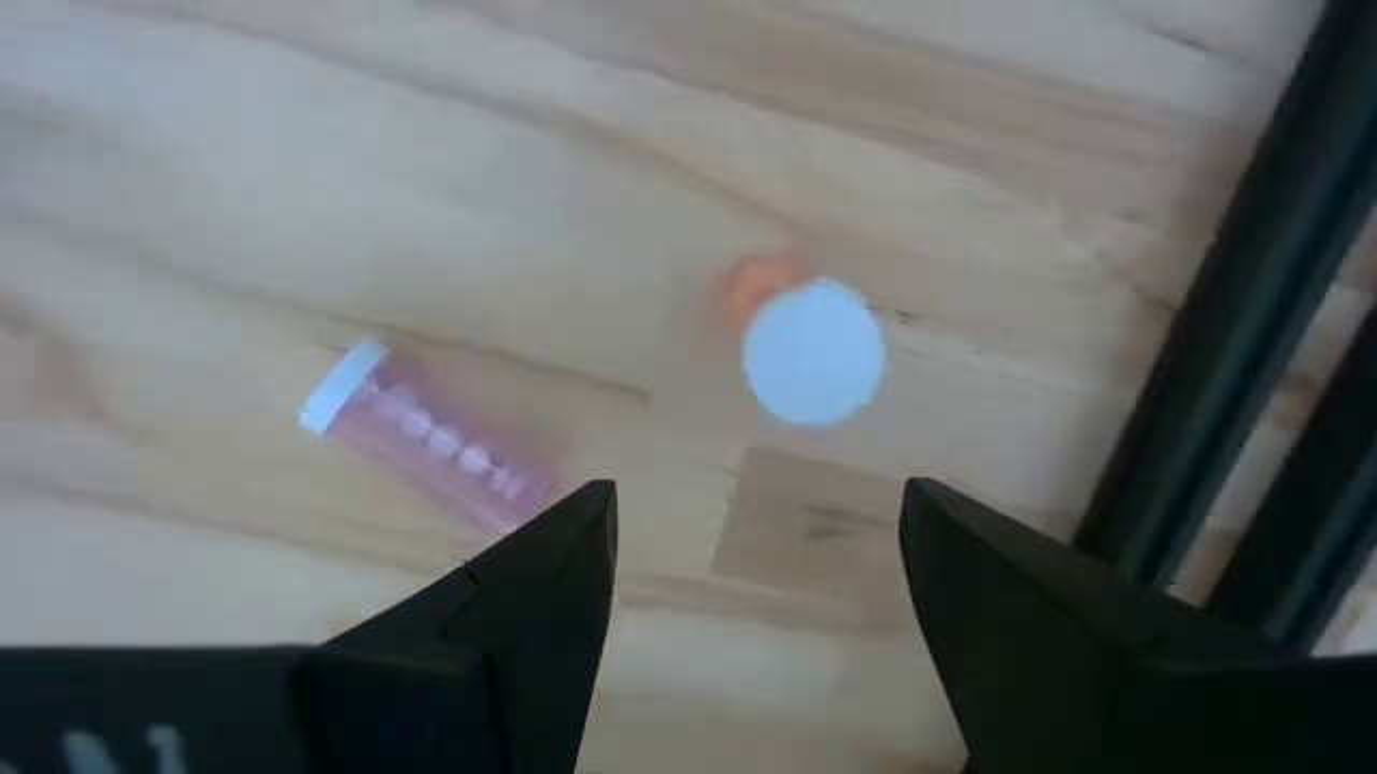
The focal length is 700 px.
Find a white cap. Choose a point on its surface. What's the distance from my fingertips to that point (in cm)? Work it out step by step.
Where the fingertips would meet: at (765, 512), depth ≈ 10.9 cm
White cap: at (812, 349), depth ≈ 12.8 cm
Ahead = object depth − fingertip depth = 12.8 − 10.9 = 1.9 cm
Right of the fingertips ≈ 1.0 cm
Down from the fingertips ≈ -2.6 cm
Total distance = √(ahead² + right² + down²) = √(1.9² + 1.0² + (-2.6)²) = 3.4 cm
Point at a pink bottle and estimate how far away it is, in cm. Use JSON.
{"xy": [427, 437], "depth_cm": 19.4}
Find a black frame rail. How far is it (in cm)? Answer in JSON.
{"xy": [1238, 282], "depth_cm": 17.9}
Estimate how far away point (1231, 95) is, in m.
0.175
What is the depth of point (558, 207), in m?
0.176
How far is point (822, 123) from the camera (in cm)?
17.3
